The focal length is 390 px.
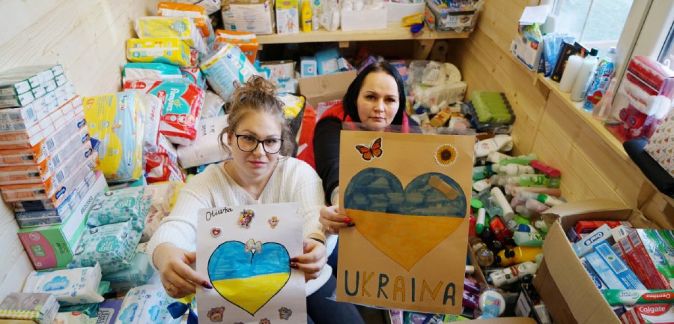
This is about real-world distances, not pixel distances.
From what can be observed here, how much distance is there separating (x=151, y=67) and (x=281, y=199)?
1.33 meters

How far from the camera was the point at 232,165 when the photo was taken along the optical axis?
1173 millimetres

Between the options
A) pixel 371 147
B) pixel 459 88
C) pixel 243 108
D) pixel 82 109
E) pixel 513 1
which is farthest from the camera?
pixel 459 88

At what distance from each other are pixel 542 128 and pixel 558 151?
0.18m

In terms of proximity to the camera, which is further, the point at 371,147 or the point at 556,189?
the point at 556,189

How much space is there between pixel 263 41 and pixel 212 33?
0.35 meters

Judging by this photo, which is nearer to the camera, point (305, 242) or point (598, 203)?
point (305, 242)

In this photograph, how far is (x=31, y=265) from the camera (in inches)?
51.2

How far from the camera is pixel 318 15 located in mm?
2877

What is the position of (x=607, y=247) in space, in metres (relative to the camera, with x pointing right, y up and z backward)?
(0.81, -0.25, -1.17)

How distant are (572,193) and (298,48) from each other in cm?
245

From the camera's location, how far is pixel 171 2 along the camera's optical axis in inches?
98.8

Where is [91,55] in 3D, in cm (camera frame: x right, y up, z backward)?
(-109, 47, -175)

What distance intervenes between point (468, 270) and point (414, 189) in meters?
0.99

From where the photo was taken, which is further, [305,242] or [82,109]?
[82,109]

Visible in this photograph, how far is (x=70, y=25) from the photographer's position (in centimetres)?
161

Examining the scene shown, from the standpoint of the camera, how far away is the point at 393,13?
9.78ft

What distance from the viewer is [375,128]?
85 centimetres

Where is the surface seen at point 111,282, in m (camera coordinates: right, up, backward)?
(-0.78, -0.41, -1.36)

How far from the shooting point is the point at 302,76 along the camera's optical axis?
298 centimetres

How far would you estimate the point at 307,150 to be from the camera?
1896 mm

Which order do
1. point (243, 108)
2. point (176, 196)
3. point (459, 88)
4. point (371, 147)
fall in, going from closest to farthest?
point (371, 147) < point (243, 108) < point (176, 196) < point (459, 88)

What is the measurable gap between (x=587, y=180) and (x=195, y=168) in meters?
1.82
